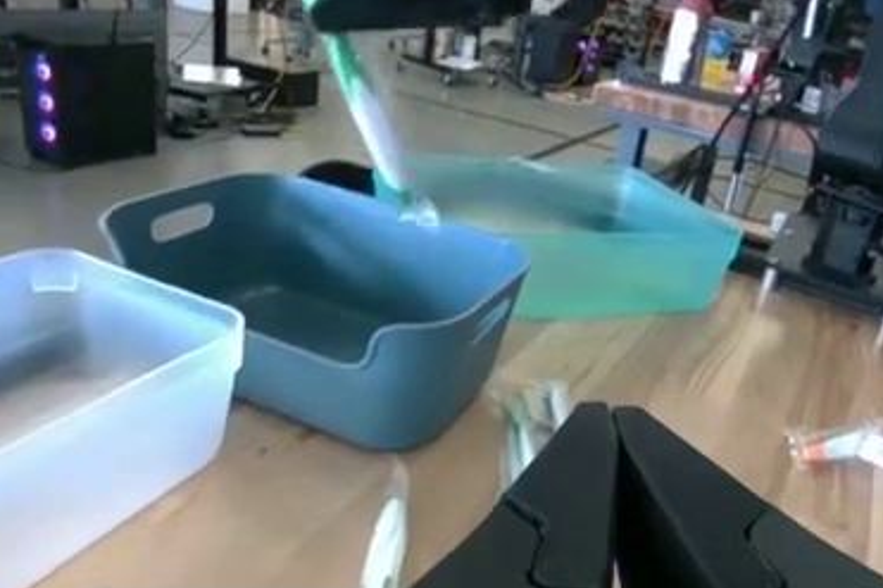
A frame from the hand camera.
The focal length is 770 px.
Input: how far forward along the gripper's axis is the dark grey plastic bin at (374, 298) relative to the finger tips
Output: 0.376 metres
Input: Tell me which way, left or right, the TCP should go for the dark grey plastic bin.
Output: left
